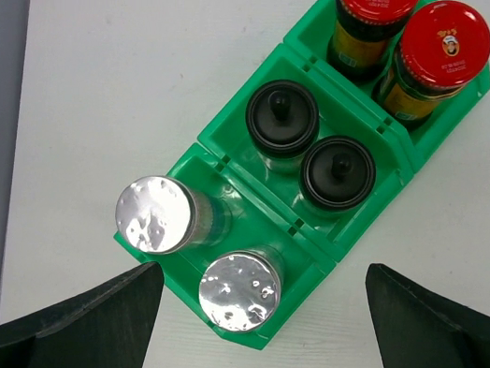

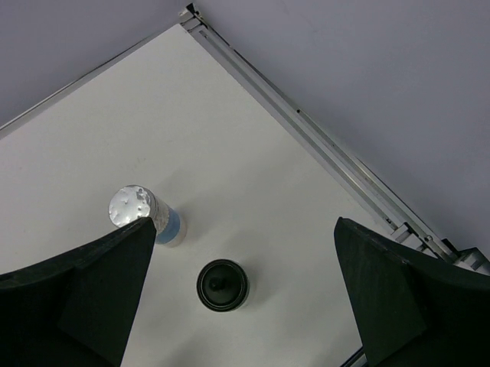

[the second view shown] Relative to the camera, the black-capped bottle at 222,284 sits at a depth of 34.9 centimeters.
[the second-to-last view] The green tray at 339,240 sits 21.8 centimeters from the gripper's fingertips.
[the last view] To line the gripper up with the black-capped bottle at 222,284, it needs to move 2.4 centimeters to the left.
